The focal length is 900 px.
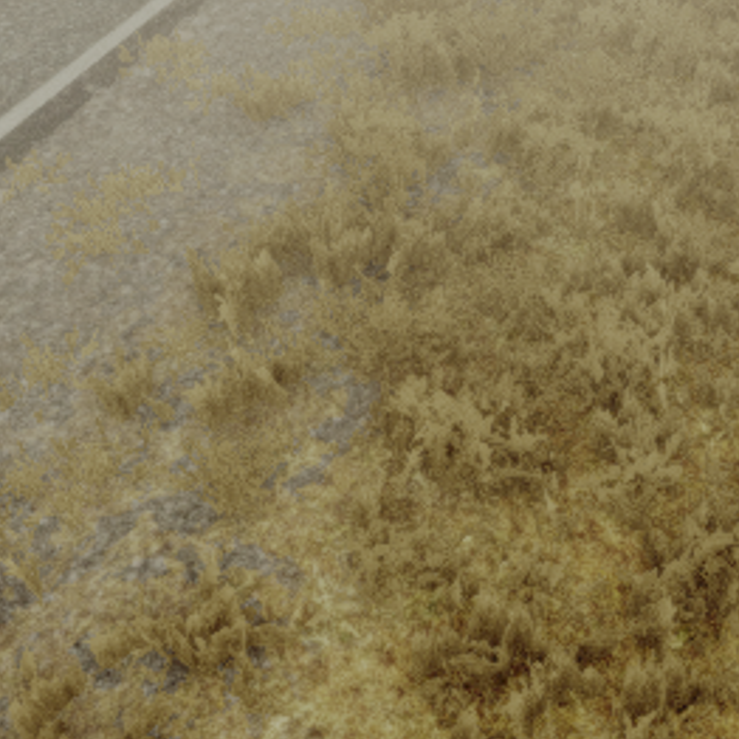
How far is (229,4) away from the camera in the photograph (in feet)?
26.9

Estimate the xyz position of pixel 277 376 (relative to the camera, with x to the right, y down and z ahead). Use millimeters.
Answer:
(-453, 7, 4925)

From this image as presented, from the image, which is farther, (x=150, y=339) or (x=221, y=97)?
(x=221, y=97)

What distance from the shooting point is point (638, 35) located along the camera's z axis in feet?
21.9

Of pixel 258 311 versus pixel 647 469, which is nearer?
pixel 647 469

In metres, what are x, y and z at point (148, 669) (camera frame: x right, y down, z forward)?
(-0.86, 1.18, 4.06)

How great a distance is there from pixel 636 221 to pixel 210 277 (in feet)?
8.60

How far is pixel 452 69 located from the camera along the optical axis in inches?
255

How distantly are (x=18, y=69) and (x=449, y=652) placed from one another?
5952 mm

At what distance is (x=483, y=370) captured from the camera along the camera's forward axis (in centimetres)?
498

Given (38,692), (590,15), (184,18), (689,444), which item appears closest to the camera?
(38,692)

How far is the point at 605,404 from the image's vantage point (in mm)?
4590

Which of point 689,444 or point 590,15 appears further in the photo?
point 590,15

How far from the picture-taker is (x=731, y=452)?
439cm

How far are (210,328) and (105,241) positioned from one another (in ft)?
3.46

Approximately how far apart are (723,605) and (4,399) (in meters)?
3.71

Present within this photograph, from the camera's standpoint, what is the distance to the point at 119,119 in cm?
706

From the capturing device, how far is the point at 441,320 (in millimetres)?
4750

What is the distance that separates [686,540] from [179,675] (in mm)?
2143

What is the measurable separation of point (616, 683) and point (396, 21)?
16.0ft

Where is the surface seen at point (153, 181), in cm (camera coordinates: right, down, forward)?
(-146, -133, 638)

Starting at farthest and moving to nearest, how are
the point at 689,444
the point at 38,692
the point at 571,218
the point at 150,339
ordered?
the point at 571,218 → the point at 150,339 → the point at 689,444 → the point at 38,692

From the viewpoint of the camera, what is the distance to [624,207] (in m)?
5.49
